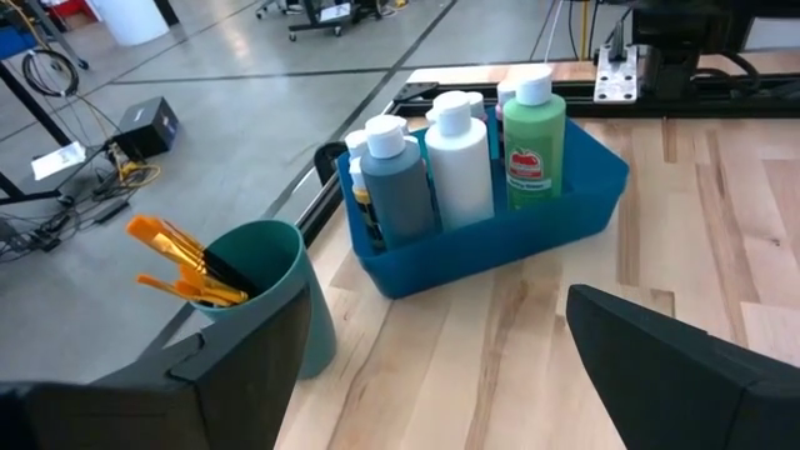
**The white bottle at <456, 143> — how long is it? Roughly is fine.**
approx. 0.11m

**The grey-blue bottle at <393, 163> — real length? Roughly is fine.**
approx. 0.11m

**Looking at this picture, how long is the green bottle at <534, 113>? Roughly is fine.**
approx. 0.11m

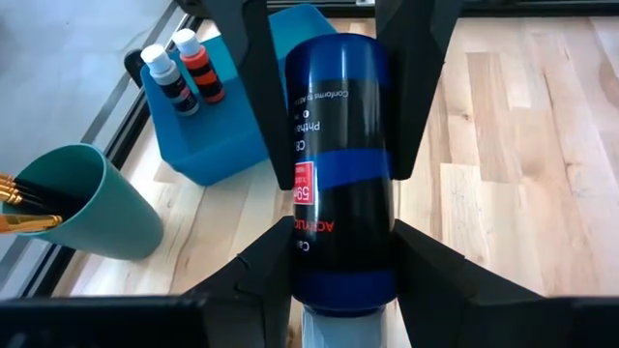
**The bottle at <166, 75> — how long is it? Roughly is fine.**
approx. 0.10m

